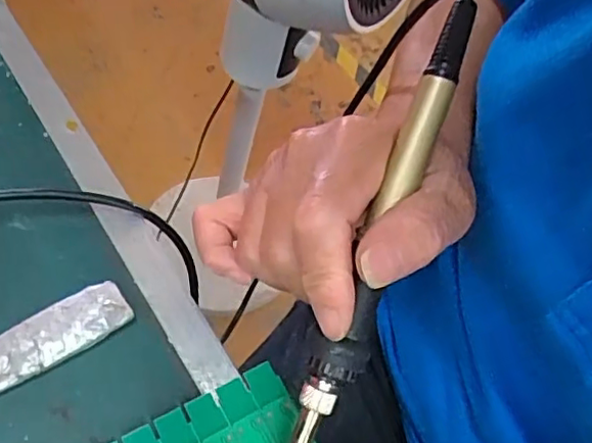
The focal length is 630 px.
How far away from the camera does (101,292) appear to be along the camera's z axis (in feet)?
0.90

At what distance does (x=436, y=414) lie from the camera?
36.6 cm

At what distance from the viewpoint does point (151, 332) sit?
27.4 cm

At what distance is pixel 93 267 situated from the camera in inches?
11.19

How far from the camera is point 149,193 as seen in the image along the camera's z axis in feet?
3.96

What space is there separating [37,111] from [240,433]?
203 mm

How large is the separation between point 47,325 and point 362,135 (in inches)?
6.11

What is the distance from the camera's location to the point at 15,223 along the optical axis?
292mm

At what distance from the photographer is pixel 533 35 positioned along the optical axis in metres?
0.28

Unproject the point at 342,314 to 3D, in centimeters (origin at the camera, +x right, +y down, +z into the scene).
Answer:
(1.5, 3.2, 21.9)

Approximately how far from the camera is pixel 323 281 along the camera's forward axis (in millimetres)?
215

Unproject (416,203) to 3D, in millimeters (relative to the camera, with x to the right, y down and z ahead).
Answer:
(40, -6, 225)

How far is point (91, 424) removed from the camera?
251 mm

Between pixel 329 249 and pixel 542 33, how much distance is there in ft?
0.45

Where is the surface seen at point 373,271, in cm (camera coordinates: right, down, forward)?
(2.4, 1.6, 20.7)
